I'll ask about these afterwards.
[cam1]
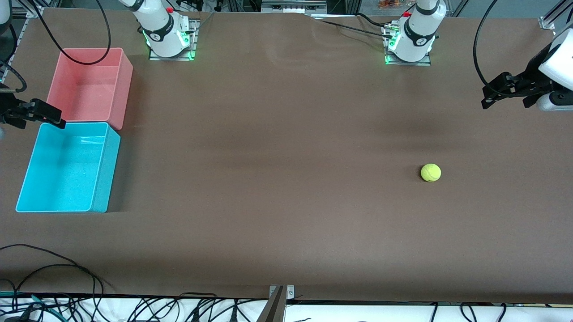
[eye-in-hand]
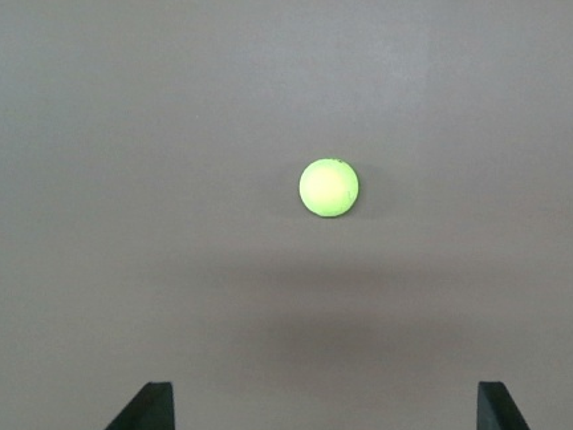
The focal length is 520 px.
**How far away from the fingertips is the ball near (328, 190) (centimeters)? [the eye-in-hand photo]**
39.2cm

